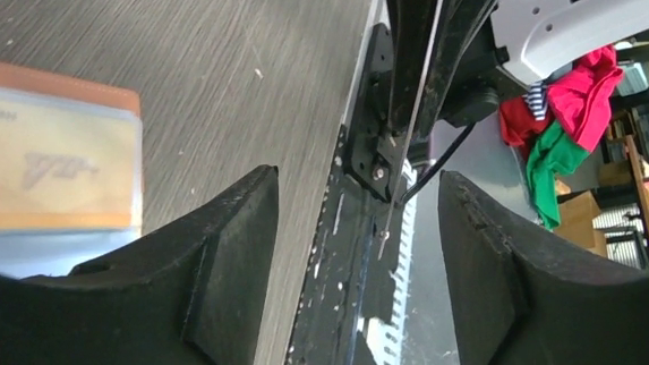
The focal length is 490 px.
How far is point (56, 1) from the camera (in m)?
0.252
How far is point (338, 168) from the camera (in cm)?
41.4
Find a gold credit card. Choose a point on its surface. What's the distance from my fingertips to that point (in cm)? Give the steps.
Where the fingertips would meet: pixel (356, 175), depth ≈ 14.9 cm
Gold credit card: pixel (26, 164), depth ≈ 20.8 cm
Forward = object depth − fingertip depth = 20.8 − 14.9 = 5.9 cm
Right of the fingertips ≈ -14.3 cm
Down from the fingertips ≈ 0.3 cm
Total distance = √(forward² + right² + down²) = √(5.9² + (-14.3)² + 0.3²) = 15.5 cm
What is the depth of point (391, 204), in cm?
44.7
